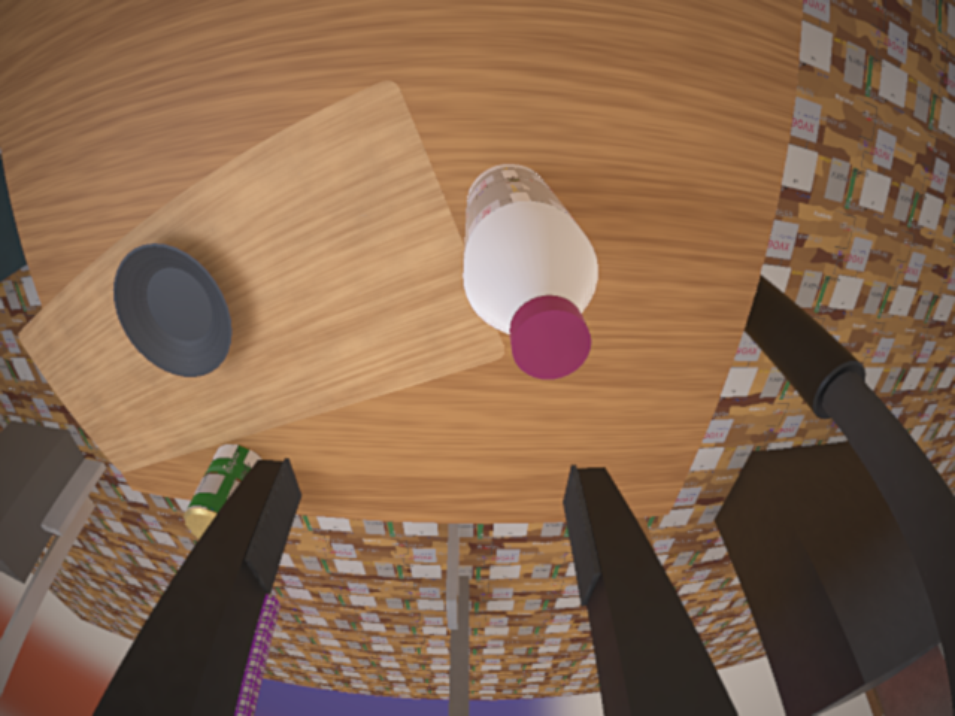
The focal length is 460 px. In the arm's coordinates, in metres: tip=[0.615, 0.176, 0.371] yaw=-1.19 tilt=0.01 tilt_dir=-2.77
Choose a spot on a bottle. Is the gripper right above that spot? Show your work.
Bottle: at (528, 270)
Spot straight below the gripper: (458, 206)
Gap right in the picture ≈ 0.034 m
Gap up in the picture ≈ 0.019 m, after correcting for the viewing angle (in raw pixels, the point is below the landing spot)
Picture right, in the arm's axes = (cos(yaw), sin(yaw)) = (cos(-1.19), sin(-1.19)) = (0.372, -0.928)
Picture up, in the arm's axes = (-sin(yaw), cos(yaw)) = (0.928, 0.372)
Move = gap right × picture right + gap up × picture up = 0.034 × (0.372, -0.928) + 0.019 × (0.928, 0.372) = (0.030, -0.024) m
Goal = tip + move = (0.615, 0.176) + (0.030, -0.024) = (0.645, 0.152) m
Distance to move = √(0.030² + (-0.024)²) = 0.038 m
Lined up (within 0.02 m)? 0.038 ≥ 0.02, so no
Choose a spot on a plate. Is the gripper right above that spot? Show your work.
Plate: at (172, 311)
Spot straight below the gripper: (458, 206)
Gap right in the picture ≈ -0.290 m
Gap up in the picture ≈ -0.087 m
Picture right, in the arm's axes = (cos(yaw), sin(yaw)) = (cos(-1.19), sin(-1.19)) = (0.372, -0.928)
Picture up, in the arm's axes = (-sin(yaw), cos(yaw)) = (0.928, 0.372)
Move = gap right × picture right + gap up × picture up = -0.290 × (0.372, -0.928) + (-0.087) × (0.928, 0.372) = (-0.189, 0.237) m
Goal = tip + move = (0.615, 0.176) + (-0.189, 0.237) = (0.426, 0.413) m
Distance to move = √((-0.189)² + 0.237²) = 0.303 m
Lined up (within 0.02 m)? 0.303 ≥ 0.02, so no
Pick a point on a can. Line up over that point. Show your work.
Can: at (218, 485)
Spot straight below the gripper: (458, 206)
Gap right in the picture ≈ -0.263 m
Gap up in the picture ≈ -0.266 m
Picture right, in the arm's axes = (cos(yaw), sin(yaw)) = (cos(-1.19), sin(-1.19)) = (0.372, -0.928)
Picture up, in the arm's axes = (-sin(yaw), cos(yaw)) = (0.928, 0.372)
Move = gap right × picture right + gap up × picture up = -0.263 × (0.372, -0.928) + (-0.266) × (0.928, 0.372) = (-0.345, 0.145) m
Goal = tip + move = (0.615, 0.176) + (-0.345, 0.145) = (0.270, 0.321) m
Distance to move = √((-0.345)² + 0.145²) = 0.374 m
Already lined up (within 0.02 m)? 0.374 ≥ 0.02, so no
